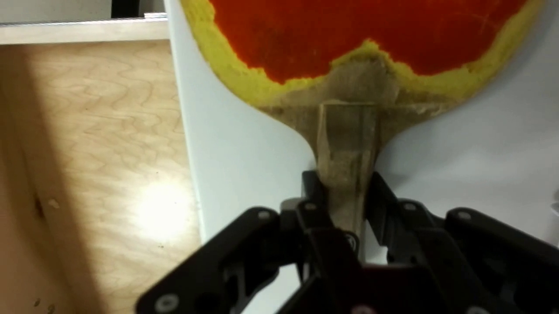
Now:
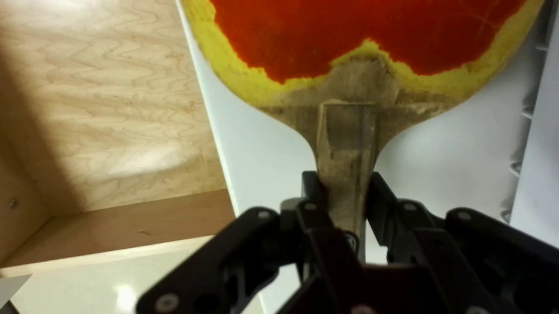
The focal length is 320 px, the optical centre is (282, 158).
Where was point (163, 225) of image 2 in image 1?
out of view
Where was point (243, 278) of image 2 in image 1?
on the gripper
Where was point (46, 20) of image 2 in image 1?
[109, 180]
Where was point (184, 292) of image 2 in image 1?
on the gripper
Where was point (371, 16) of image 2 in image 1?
moved
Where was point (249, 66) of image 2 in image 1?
moved
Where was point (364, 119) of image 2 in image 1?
moved
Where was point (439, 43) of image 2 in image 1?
moved
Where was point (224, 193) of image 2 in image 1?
out of view
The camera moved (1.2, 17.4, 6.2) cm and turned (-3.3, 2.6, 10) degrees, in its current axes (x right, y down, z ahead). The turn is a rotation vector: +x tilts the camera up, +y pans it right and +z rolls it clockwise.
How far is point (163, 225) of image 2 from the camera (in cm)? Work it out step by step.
Match in image 1: out of view, so can't triangulate
Depth ≈ 34.0 cm
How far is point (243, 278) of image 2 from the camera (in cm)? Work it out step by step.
Match in image 1: it moves with the camera, so can't triangulate
Depth ≈ 10.8 cm
